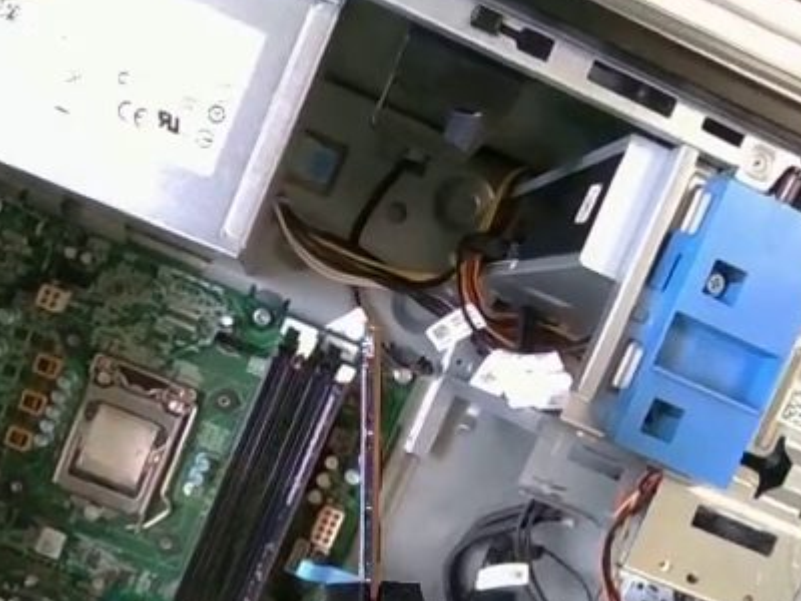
(1) Tell me the width of the processor socket at (135, 417) in the real world. Tell me briefly.
Solution: Probably around 49 mm.
(2) Camera distance of the processor socket at (135, 417)? Tell me briefly.
Solution: 369 mm.
